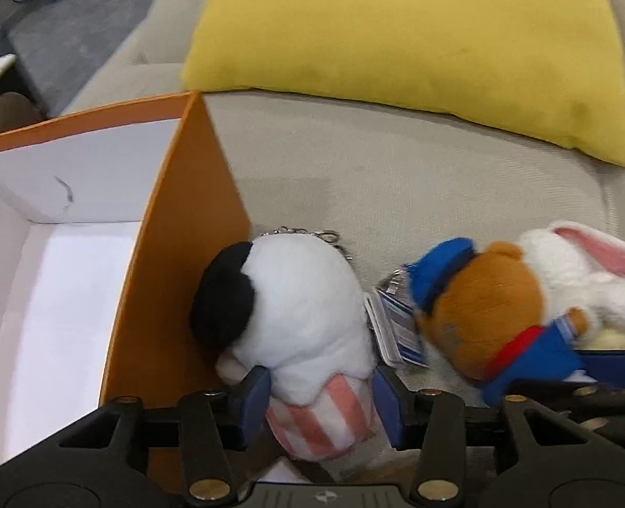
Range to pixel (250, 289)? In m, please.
0.150 m

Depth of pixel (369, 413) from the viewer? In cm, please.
15.4 cm

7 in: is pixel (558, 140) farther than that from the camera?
Yes

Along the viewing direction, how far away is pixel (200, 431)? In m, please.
0.079 m

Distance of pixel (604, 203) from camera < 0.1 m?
No

